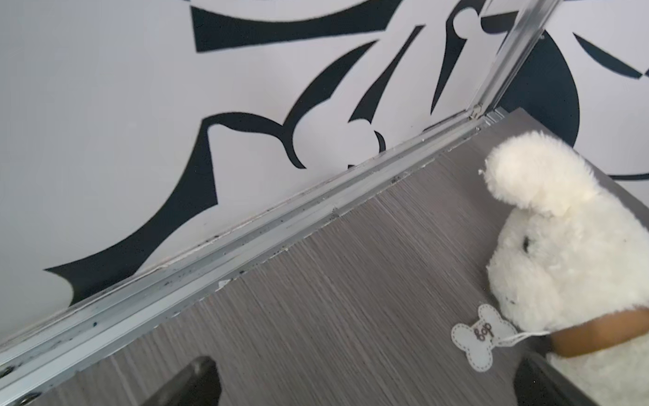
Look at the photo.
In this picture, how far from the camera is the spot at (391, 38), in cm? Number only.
28.5
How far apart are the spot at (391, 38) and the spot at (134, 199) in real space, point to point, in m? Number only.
0.245
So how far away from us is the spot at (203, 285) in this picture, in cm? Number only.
25.9
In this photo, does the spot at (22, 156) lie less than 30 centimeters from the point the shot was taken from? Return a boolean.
True
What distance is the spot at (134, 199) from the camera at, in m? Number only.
0.237
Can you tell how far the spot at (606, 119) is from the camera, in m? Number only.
0.394
